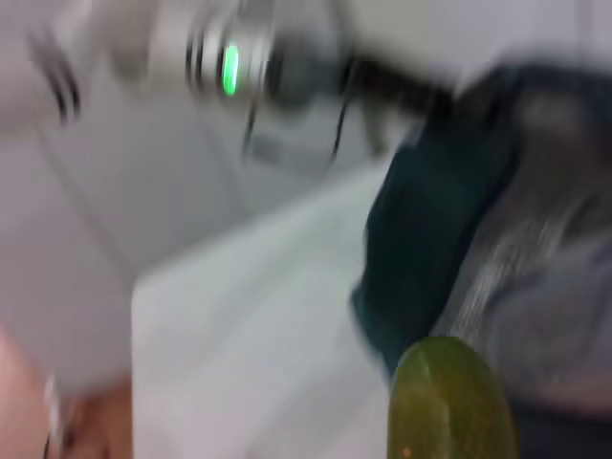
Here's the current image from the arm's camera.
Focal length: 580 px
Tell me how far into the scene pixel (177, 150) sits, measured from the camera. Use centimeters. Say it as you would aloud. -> one hundred thirty-nine centimetres
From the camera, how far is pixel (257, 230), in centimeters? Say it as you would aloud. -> seventy-six centimetres
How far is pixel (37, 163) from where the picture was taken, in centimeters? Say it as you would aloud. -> one hundred thirty-two centimetres
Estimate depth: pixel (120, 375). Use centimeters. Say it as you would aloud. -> one hundred sixty-seven centimetres
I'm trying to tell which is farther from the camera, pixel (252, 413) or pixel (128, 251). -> pixel (128, 251)
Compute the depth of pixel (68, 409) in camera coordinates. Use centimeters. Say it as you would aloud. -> one hundred seventy-eight centimetres
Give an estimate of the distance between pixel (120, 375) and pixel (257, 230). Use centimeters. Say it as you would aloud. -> one hundred eleven centimetres
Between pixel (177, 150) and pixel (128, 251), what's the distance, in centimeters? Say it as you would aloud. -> thirty centimetres
